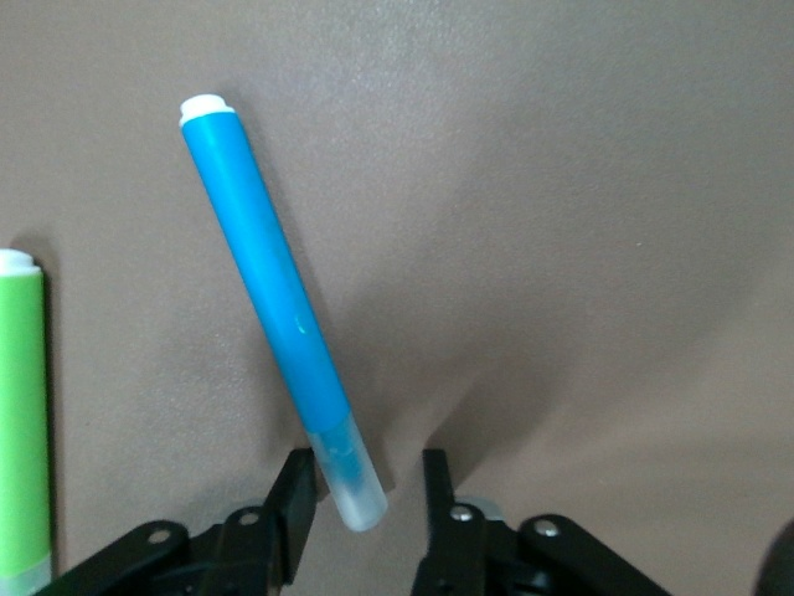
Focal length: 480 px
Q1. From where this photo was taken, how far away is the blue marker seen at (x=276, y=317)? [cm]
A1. around 13.0 cm

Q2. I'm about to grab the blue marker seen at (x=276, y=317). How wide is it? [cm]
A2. around 1.5 cm

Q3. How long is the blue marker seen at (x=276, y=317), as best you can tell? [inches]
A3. around 5.1 in

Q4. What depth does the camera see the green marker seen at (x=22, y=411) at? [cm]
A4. around 13.8 cm

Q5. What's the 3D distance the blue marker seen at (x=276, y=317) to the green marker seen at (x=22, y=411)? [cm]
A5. around 8.1 cm

